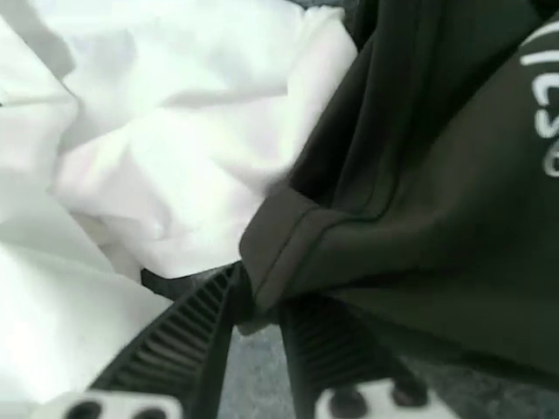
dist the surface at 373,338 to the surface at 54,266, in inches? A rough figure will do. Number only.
3
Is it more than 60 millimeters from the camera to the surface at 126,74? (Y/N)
Y
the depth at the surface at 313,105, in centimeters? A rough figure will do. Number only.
13
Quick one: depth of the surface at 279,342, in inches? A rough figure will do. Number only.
6
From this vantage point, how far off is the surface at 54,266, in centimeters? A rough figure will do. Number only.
11
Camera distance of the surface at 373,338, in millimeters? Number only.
97
